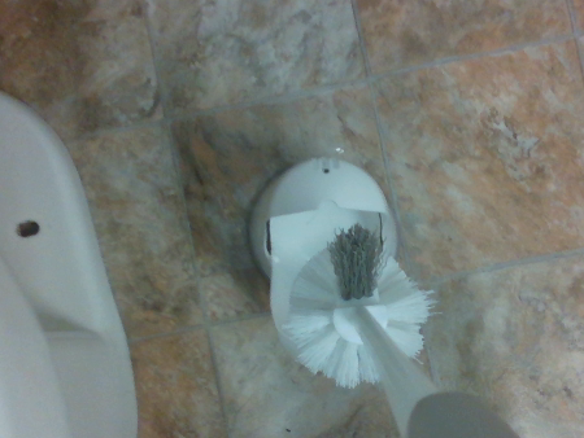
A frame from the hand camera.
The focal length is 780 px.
Operator: Please give distance of the spot at (266,75) from the spot at (578,258). (in metres)
Robot: 0.34
Operator: What distance is there between the spot at (314,49) and the spot at (182,4) (metres)?
Robot: 0.14
Operator: Determine whether the spot at (314,49) is located at a distance greater than 1.7 meters from the camera.
Robot: nope
Operator: Which has more distance from the camera: the spot at (266,75) or the spot at (40,419)?
Robot: spot at (266,75)
Operator: How long would a straight line from the spot at (127,323) to the spot at (40,419) be (metres)?
Robot: 0.35
